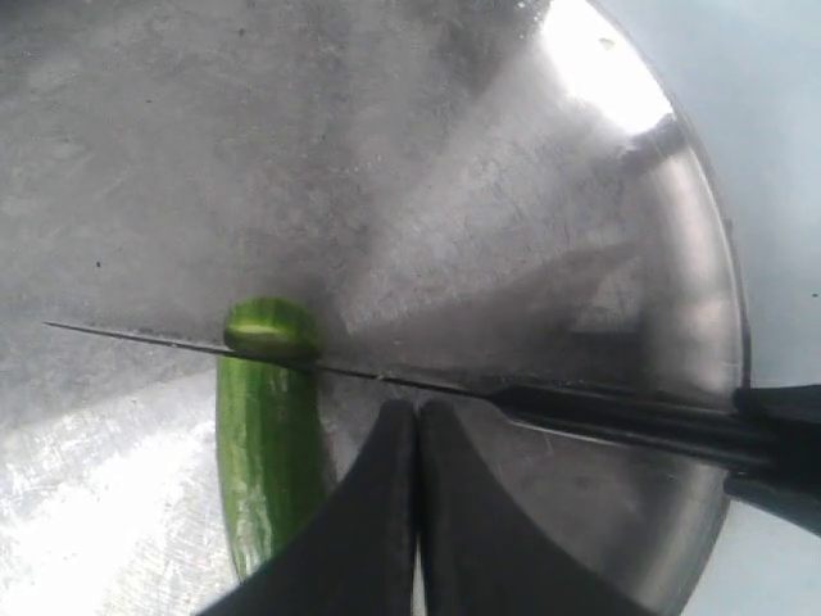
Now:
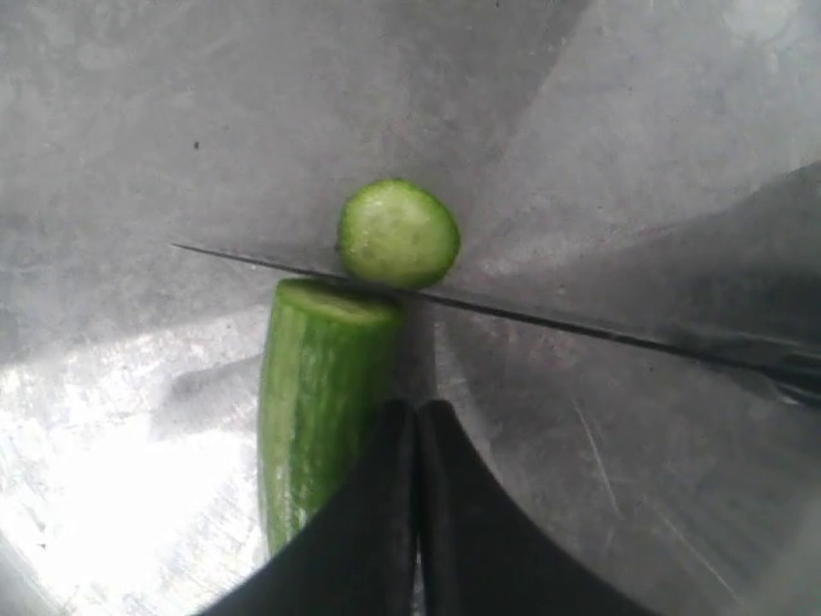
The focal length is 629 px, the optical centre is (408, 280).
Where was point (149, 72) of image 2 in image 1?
[57, 213]
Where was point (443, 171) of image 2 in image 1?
[295, 262]
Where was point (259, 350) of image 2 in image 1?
[162, 418]
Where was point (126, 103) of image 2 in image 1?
[41, 238]
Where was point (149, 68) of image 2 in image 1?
[57, 210]
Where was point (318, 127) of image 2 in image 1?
[194, 240]
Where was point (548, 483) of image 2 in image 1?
hidden
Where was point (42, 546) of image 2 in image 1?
out of view
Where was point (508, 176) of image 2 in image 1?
[345, 260]
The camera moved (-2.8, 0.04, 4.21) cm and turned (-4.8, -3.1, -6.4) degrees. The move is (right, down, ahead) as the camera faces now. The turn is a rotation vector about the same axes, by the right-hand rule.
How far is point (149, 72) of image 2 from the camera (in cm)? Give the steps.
Same point in image 1: (57, 213)
Lens distortion: small
Corrected for the turn = (57, 213) rotated by (4.8, 3.1, 6.4) degrees = (108, 125)
Shift in y = 125 - 72 = 53 px
Pixels from centre = 125 - 280 = -155 px
Depth = (focal length * move down - pixels from centre * move ahead) / shift = (629 * 0.04 - (-155) * 4.21) / 53 = (25.16 - (-652.55)) / 53 = 677.71 / 53 = 12.8 cm
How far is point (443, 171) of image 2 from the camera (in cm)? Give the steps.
Same point in image 1: (295, 262)
Lens distortion: small
Corrected for the turn = (295, 262) rotated by (4.8, 3.1, 6.4) degrees = (335, 199)
Shift in x = 335 - 443 = -108 px
Pixels from centre = 335 - 408 = -73 px
Depth = (focal length * move right - pixels from centre * move ahead) / shift = (629 * (-2.8) - (-73) * 4.21) / (-108) = (-1761.2 - (-307.33)) / (-108) = -1453.87 / (-108) = 13.5 cm
